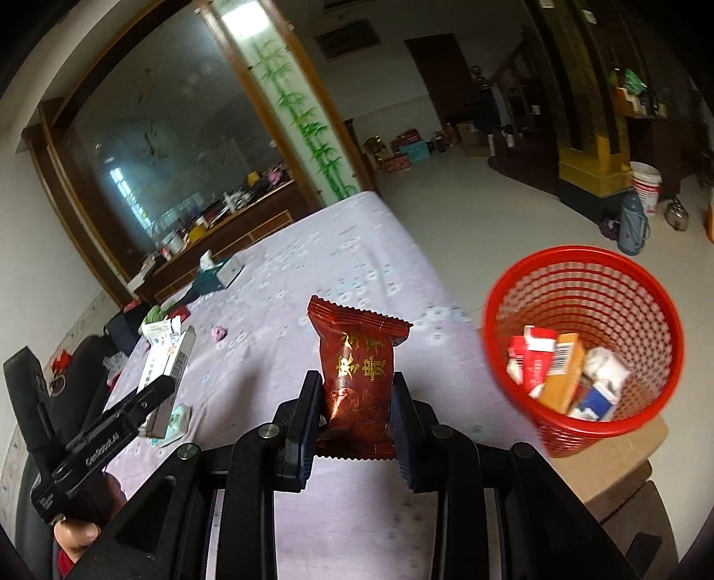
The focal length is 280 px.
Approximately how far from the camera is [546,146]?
172.9 cm

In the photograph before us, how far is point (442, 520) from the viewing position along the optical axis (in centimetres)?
4.7

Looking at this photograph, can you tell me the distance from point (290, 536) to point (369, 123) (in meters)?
4.74

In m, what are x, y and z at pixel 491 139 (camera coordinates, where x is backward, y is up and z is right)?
(-2.468, 1.983, 1.649)

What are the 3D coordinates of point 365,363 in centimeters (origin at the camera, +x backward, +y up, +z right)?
(-11.3, -2.3, 0.6)

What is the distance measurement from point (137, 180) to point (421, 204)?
2.34m

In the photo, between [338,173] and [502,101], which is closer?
[338,173]

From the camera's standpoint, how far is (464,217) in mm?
1950

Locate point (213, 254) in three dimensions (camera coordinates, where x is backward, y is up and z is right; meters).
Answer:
(-1.209, 0.265, -0.681)

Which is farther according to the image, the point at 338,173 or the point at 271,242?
the point at 338,173

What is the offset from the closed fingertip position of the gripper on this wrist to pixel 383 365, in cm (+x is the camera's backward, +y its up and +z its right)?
(1.3, 1.2, 1.2)

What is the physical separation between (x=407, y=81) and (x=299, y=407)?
4.97 m

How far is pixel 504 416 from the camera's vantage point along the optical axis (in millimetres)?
171

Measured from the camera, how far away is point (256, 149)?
109.7 centimetres

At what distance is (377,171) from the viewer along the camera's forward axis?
3.98 metres

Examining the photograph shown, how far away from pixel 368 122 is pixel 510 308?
4550 millimetres

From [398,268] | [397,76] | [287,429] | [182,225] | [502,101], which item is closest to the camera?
[287,429]

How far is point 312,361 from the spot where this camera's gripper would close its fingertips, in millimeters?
200

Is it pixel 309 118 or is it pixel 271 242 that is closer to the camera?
pixel 271 242

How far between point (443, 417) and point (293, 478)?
0.16 m

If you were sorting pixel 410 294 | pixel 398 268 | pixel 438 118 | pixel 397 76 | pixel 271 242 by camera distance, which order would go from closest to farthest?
pixel 410 294 → pixel 398 268 → pixel 271 242 → pixel 397 76 → pixel 438 118

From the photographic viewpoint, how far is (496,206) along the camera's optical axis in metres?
1.88

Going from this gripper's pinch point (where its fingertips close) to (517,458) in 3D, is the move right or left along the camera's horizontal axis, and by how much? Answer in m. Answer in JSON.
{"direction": "right", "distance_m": 0.049}

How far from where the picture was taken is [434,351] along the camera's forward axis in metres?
0.25

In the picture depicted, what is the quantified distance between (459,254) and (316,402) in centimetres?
173.3

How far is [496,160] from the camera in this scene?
8.161 feet

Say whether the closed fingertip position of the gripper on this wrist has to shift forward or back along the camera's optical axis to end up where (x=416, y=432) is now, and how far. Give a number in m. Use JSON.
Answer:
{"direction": "back", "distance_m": 0.050}
